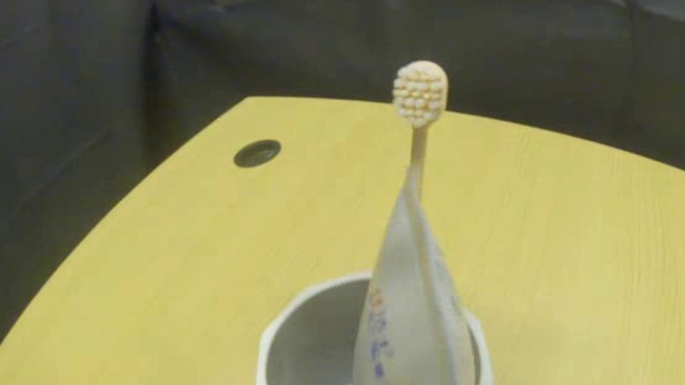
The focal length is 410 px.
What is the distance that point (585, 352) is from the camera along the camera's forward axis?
0.641ft

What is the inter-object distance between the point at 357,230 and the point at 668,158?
38.3 centimetres

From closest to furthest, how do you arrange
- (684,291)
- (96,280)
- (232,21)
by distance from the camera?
(684,291) → (96,280) → (232,21)

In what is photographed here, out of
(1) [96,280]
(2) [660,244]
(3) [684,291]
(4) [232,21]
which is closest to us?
(3) [684,291]

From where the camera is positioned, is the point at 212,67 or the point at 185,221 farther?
the point at 212,67

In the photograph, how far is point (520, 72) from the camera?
426 mm

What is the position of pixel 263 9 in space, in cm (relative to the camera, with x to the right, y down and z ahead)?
(-12.8, -34.3, 56.4)

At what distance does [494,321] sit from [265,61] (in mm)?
565

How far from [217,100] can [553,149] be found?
1.809 ft

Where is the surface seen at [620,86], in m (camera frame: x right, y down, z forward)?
(0.299, -0.162, 0.357)

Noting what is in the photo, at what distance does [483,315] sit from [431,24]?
1.364 ft

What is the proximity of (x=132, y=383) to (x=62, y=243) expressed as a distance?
803mm

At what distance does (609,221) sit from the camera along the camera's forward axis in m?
0.29

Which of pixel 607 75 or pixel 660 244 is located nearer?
pixel 660 244

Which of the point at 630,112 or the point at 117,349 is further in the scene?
the point at 630,112

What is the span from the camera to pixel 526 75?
0.42m

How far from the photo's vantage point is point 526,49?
0.41 m

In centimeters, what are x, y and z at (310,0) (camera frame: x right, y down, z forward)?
(-5.4, -33.8, 53.6)

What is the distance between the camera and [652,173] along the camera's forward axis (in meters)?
0.34

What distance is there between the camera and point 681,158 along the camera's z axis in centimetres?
34.3

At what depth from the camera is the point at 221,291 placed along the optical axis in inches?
11.32

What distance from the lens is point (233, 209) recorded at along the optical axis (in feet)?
1.22

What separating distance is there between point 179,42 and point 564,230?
2.228ft
